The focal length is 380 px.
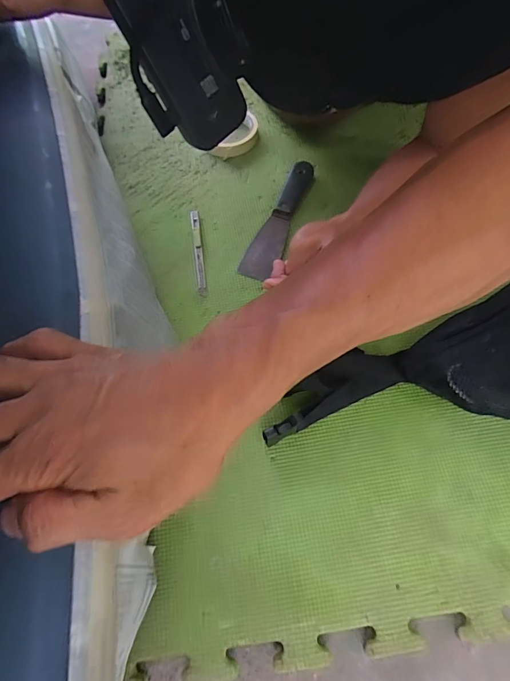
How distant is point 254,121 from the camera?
1.932ft

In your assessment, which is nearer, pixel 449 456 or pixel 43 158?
pixel 43 158

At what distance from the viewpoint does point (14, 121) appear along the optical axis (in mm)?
337

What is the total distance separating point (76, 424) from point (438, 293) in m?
0.192

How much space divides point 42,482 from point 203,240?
15.76 inches

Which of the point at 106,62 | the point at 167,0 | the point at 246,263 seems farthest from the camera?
the point at 106,62

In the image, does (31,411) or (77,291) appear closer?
(31,411)

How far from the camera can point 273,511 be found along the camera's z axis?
36.7cm

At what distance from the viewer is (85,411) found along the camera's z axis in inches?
7.03

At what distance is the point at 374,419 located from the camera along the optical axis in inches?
15.68

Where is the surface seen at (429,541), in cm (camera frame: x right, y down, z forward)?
(16.3, 18.7, 35.7)

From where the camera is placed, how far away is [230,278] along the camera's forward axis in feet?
1.616

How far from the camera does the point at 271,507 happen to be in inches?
14.47

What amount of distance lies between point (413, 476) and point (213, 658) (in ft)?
0.799

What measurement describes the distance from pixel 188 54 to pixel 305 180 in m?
0.336

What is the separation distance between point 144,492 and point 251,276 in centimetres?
36.1

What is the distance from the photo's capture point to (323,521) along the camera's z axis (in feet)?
1.200

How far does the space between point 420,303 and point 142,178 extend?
1.685ft

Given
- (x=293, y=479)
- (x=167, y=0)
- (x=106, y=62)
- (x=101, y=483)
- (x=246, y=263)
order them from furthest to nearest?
1. (x=106, y=62)
2. (x=246, y=263)
3. (x=293, y=479)
4. (x=167, y=0)
5. (x=101, y=483)

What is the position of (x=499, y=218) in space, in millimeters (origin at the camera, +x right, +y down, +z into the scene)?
(121, -60, 189)

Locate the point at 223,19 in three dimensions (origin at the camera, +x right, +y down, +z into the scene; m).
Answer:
(-0.018, -0.183, 0.218)

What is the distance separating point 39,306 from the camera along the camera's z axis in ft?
0.870

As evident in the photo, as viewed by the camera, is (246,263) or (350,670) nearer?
(350,670)
